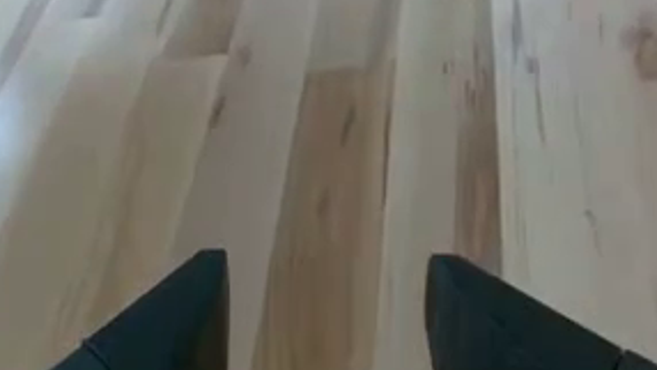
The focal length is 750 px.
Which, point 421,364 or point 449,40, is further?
point 449,40

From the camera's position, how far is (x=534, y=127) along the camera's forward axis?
0.310 m

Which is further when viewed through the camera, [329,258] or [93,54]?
[93,54]

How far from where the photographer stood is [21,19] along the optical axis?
1.466 ft

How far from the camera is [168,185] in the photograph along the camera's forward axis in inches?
13.12

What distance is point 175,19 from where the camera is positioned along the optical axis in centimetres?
41.2

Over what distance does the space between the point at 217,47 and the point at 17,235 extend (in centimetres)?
13.9

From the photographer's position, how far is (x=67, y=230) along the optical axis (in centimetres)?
32.8

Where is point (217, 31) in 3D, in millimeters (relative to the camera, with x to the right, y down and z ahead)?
(-61, -83, 396)

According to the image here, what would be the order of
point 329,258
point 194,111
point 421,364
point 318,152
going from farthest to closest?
point 194,111 > point 318,152 > point 329,258 > point 421,364

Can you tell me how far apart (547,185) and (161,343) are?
0.241 meters

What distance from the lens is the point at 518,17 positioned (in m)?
0.354

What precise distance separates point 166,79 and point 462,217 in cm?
17.5

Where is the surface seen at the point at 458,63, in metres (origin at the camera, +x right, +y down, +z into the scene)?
(0.058, -0.056, 0.343)

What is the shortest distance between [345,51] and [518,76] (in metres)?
0.083

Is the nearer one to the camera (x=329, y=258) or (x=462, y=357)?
(x=462, y=357)

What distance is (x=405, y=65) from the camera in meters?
0.348

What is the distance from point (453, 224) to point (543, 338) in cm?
21.0

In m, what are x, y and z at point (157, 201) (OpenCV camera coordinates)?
(-0.077, 0.007, 0.328)

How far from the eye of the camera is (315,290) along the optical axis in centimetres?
28.3

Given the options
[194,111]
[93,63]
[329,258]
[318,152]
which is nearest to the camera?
[329,258]

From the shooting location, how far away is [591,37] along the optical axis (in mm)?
335

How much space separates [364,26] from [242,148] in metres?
0.092
